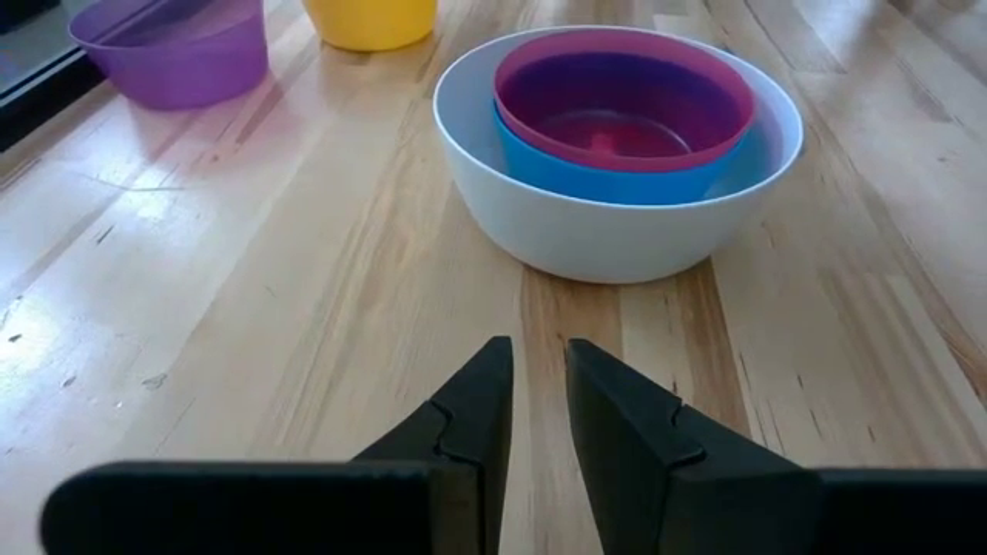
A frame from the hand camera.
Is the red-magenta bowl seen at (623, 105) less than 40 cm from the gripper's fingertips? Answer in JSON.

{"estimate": true}

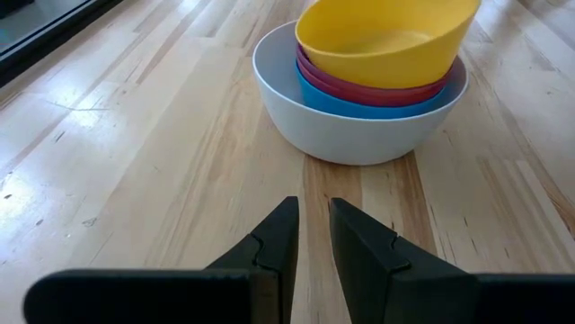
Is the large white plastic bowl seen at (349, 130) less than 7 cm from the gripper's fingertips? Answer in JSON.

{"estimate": false}

